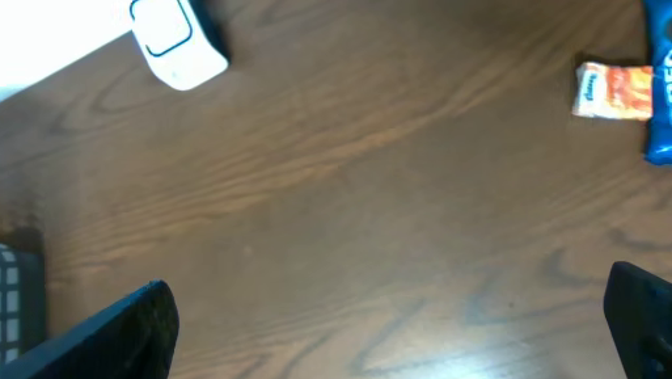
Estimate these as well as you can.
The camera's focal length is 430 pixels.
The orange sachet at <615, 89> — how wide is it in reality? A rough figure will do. The orange sachet at <615, 89>: about 3 inches.
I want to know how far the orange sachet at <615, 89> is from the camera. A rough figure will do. 17 inches, roughly.
